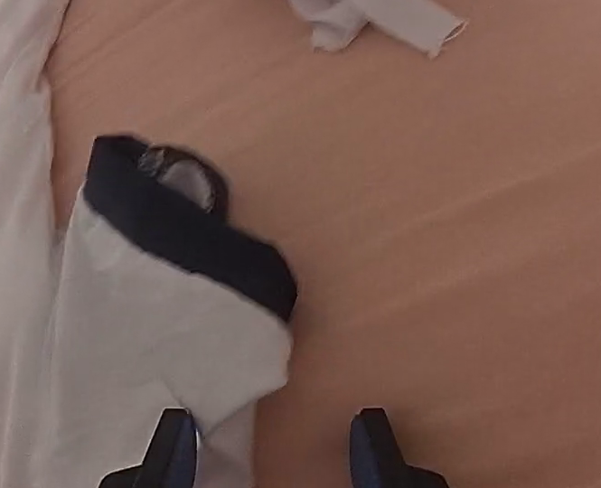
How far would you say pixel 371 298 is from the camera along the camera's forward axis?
0.551 feet

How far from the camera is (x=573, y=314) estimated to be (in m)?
0.14

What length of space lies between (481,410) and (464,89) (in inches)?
4.15

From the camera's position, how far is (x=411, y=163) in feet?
0.59

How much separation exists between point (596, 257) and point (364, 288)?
0.233ft

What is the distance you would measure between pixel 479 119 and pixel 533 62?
0.099 ft

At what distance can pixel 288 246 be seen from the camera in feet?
0.62

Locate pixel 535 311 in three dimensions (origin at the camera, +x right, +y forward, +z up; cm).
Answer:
(6.6, 14.5, -1.8)

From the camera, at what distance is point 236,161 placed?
21.2 centimetres

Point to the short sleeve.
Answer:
[179,320]

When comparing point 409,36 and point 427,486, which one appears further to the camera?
point 409,36

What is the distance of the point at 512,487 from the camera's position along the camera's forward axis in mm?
130

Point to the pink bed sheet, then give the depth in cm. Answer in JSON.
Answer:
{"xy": [593, 239], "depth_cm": 14.5}

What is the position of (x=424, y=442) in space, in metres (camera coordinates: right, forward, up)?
(0.035, 0.145, -0.054)

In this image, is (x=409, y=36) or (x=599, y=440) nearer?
(x=599, y=440)

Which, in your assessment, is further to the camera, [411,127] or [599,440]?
[411,127]

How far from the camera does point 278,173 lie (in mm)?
201

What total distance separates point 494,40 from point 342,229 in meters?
0.09

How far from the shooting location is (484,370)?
14.5 cm
